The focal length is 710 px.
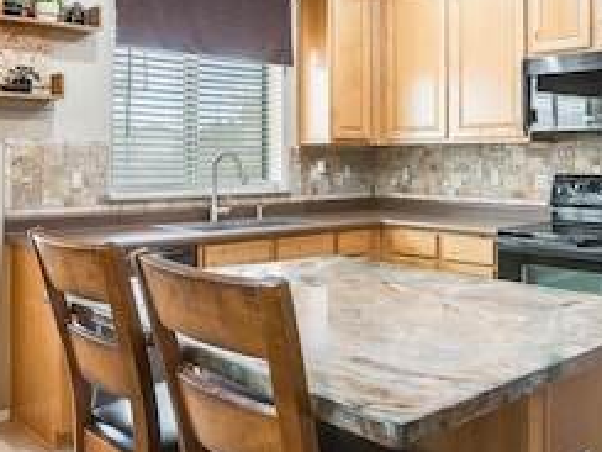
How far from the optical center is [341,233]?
429cm

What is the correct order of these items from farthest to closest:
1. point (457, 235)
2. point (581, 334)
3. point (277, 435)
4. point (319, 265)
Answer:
point (457, 235), point (319, 265), point (581, 334), point (277, 435)

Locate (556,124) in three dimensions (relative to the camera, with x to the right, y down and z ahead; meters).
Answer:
(1.43, -0.58, 3.96)

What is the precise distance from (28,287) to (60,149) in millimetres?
750

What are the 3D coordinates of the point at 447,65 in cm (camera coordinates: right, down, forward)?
(94, -104, 449)

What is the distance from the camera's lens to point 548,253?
3.59m

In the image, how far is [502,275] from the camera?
3846 mm

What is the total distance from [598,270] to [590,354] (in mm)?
2179

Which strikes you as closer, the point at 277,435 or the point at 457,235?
the point at 277,435

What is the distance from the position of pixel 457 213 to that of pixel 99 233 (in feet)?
7.66

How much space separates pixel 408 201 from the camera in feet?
17.3

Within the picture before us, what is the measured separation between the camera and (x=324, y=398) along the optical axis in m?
1.19

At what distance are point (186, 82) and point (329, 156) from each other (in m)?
1.26

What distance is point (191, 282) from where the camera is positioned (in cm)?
123

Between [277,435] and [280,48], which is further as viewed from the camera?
[280,48]

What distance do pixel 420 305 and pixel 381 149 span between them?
12.1 feet

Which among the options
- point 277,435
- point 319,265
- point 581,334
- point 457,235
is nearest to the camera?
point 277,435

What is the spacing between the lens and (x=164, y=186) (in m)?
4.23

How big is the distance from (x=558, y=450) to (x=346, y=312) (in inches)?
22.2

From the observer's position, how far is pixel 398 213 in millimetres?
5029

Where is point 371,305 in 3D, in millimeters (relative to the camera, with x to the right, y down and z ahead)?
(181, 196, 1860)

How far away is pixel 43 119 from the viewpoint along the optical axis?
366cm

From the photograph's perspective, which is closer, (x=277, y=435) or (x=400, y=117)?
(x=277, y=435)
